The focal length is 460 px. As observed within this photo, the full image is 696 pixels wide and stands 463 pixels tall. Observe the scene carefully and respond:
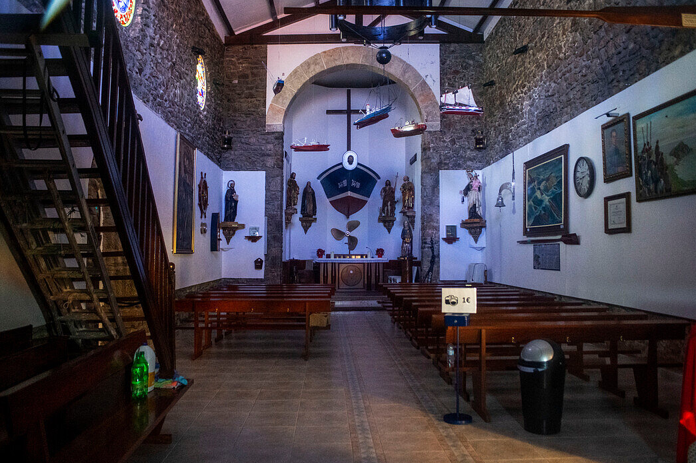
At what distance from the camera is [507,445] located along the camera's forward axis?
307 centimetres

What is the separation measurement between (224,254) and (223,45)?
5.65 meters

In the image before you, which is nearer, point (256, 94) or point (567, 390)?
point (567, 390)

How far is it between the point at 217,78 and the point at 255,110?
1.25 meters

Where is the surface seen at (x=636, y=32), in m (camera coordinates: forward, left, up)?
(5.91, -3.72, 2.57)

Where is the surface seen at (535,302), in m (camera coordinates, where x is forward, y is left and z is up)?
(6.03, -2.48, -0.94)

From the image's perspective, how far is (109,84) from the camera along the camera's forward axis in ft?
10.5

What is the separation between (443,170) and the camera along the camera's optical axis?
1228cm

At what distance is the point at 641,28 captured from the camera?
19.0 ft

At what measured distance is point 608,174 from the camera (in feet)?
21.0

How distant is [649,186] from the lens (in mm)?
5495

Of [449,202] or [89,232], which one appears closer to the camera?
[89,232]

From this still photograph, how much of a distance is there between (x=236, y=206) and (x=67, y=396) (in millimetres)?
10156

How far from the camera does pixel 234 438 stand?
3.14 m

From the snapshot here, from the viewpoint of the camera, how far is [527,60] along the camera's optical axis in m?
9.49

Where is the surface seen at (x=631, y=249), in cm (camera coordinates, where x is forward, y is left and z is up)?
(587, -363, -23)

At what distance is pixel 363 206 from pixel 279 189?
14.1 feet

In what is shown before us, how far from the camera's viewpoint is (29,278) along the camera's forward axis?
3236mm

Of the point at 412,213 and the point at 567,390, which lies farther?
the point at 412,213

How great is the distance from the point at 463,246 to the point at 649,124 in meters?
6.91

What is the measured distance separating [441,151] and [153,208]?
31.4 feet

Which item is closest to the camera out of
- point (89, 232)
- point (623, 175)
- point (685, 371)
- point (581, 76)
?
point (685, 371)

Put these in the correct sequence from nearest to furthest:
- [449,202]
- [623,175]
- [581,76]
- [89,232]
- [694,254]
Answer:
[89,232], [694,254], [623,175], [581,76], [449,202]
